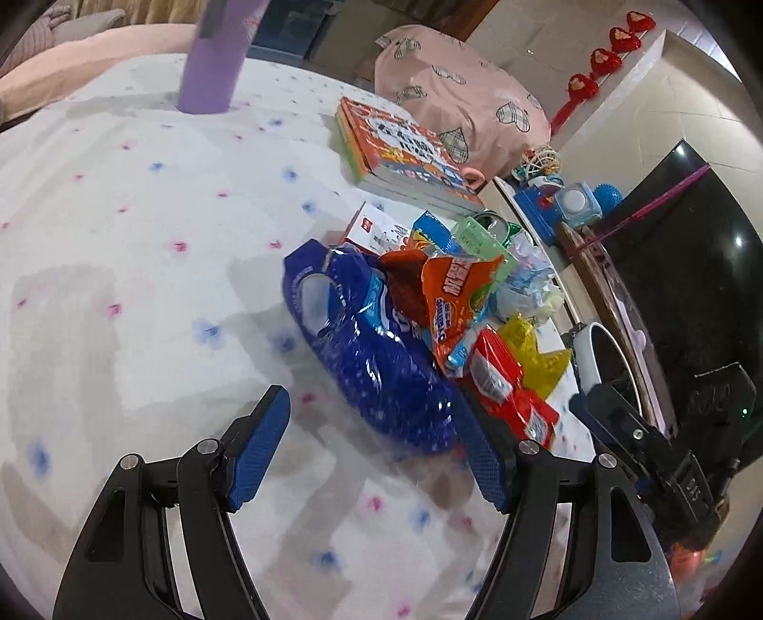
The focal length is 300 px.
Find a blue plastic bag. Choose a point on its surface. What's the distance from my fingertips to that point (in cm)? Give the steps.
Where the fingertips would meet: at (366, 390), depth ≈ 13.1 cm
Blue plastic bag: at (385, 371), depth ≈ 11.8 cm
Ahead = object depth - fingertip depth = 11.8 - 13.1 = -1.3 cm
Right of the fingertips ≈ 0.8 cm
Down from the fingertips ≈ -1.1 cm
Straight-line distance = √(ahead² + right² + down²) = √((-1.3)² + 0.8² + (-1.1)²) = 1.9 cm
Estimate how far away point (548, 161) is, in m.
1.146
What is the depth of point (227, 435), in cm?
8.0
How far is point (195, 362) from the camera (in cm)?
11.7
